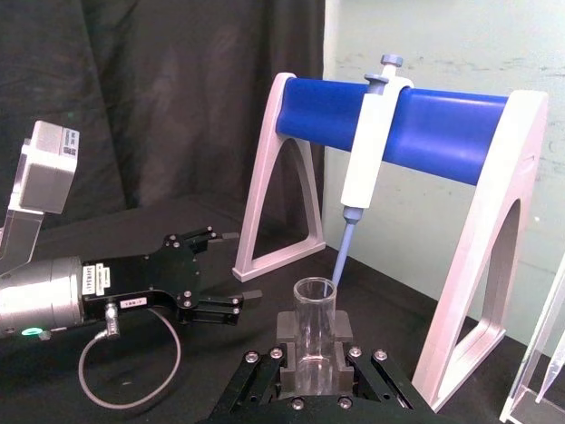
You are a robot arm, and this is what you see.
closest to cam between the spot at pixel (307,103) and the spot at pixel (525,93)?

The spot at pixel (525,93).

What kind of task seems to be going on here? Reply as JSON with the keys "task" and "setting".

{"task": "handling lab equipment with robot arms", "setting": "lab-style tabletop"}

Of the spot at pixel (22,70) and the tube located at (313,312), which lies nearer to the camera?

The tube located at (313,312).

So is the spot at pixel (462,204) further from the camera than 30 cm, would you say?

Yes.

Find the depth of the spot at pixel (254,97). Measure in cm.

About 78.3 cm.

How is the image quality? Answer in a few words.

Fairly clear, slightly grainy

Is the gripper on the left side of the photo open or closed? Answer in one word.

Open

